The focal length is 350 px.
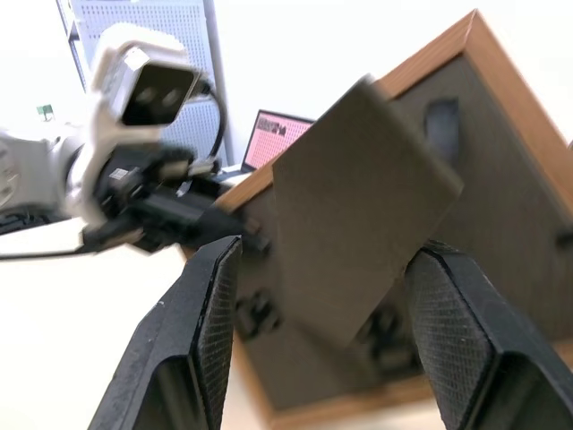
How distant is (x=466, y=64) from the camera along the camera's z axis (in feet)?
0.421

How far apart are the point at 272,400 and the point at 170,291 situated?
0.164 meters

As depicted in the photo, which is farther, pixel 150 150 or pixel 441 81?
pixel 150 150

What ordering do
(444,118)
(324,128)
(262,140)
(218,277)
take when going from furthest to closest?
1. (262,140)
2. (444,118)
3. (324,128)
4. (218,277)

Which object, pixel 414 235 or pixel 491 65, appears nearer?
pixel 414 235

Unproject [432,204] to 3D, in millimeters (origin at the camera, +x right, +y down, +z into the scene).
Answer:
(37, -2, 86)

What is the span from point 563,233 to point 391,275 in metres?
0.069

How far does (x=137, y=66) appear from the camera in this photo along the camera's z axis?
17.0 cm

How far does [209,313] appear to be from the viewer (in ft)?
0.218

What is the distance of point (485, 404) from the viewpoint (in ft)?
0.202

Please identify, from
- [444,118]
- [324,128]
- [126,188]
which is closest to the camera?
[324,128]

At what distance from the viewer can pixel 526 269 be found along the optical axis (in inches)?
4.87

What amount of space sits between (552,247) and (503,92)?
0.057 metres

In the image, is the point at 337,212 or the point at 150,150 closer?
the point at 337,212

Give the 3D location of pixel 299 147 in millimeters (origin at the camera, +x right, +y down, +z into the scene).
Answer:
(5, -21, 108)

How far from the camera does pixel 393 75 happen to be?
0.460 feet

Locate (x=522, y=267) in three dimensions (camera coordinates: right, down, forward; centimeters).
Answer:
(8.5, 1.9, 12.4)

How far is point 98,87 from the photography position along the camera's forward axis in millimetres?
181

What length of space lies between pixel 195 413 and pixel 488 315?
0.056 metres

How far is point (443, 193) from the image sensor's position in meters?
0.084

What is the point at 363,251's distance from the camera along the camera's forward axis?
10.3 cm

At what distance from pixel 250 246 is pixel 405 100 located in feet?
0.315

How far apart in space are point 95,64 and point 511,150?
19.1 cm
